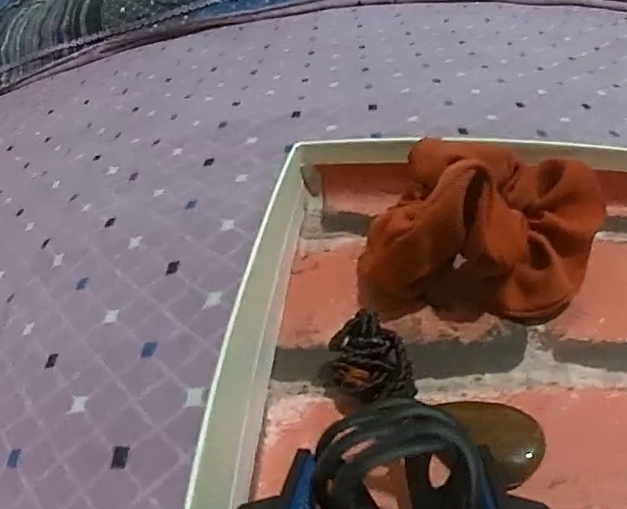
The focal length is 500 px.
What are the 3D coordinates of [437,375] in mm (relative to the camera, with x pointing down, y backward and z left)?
(41, -162, -42)

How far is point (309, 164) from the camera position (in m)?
0.237

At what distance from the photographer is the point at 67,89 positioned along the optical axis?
2.000 ft

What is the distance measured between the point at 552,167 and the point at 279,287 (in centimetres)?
11.9

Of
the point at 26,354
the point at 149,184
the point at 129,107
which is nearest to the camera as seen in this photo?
the point at 26,354

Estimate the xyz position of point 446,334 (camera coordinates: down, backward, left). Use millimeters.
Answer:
(29, -175, -48)

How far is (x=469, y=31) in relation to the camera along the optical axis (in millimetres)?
525

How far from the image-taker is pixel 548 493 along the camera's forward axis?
122 mm

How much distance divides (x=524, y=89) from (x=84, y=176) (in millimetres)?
341

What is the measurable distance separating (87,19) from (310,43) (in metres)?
0.448

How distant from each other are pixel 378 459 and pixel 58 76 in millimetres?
816

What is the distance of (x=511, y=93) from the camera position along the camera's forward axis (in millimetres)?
349

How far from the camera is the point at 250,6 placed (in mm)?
691

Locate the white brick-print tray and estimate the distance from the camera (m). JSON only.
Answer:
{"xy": [233, 355], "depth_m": 0.144}

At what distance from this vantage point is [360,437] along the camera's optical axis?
10.5 centimetres

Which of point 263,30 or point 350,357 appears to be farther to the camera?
point 263,30

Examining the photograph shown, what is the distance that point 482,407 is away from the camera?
13.8 cm

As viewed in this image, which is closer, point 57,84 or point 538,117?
point 538,117
